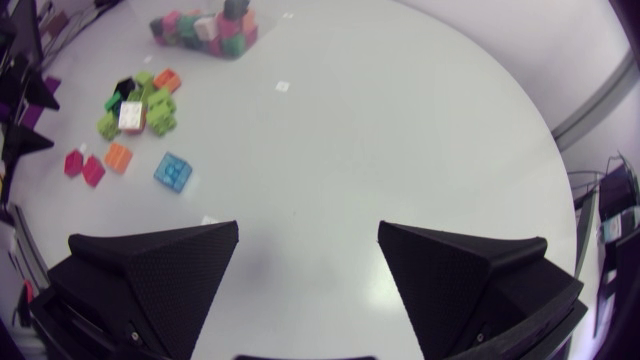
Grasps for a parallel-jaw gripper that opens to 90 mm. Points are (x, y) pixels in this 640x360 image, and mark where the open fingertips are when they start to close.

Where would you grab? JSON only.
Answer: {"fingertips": [[147, 185], [208, 167]]}

